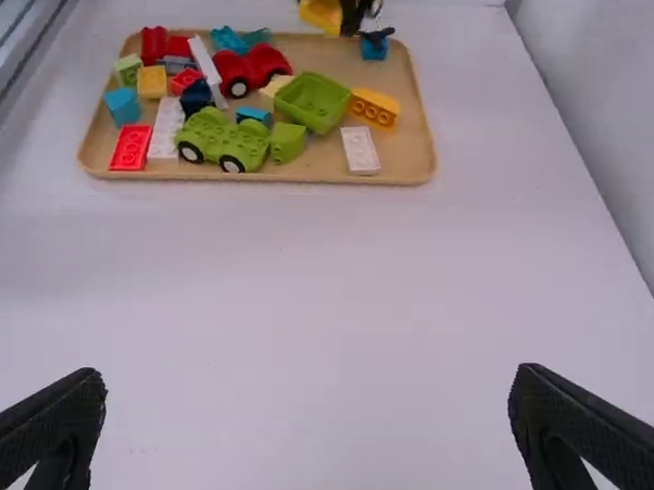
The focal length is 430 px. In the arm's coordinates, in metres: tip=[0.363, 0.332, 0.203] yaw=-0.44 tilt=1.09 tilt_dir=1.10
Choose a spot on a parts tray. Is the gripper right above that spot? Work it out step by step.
Parts tray: at (410, 148)
Spot straight below the gripper: below the image
Error right in the image ≈ 0.126 m
Error up in the image ≈ 0.335 m
Image right, in the arm's axes = (cos(yaw), sin(yaw)) = (cos(-0.44), sin(-0.44)) = (0.905, -0.426)
Image up, in the arm's axes = (-sin(yaw), cos(yaw)) = (0.426, 0.905)
Move = error right × image right + error up × image up = 0.126 × (0.905, -0.426) + 0.335 × (0.426, 0.905) = (0.257, 0.249) m
Target = tip + move = (0.363, 0.332) + (0.257, 0.249) = (0.620, 0.581) m
Length of the move = √(0.257² + 0.249²) = 0.358 m
Lined up (within 0.02 m)? 0.358 ≥ 0.02, so no
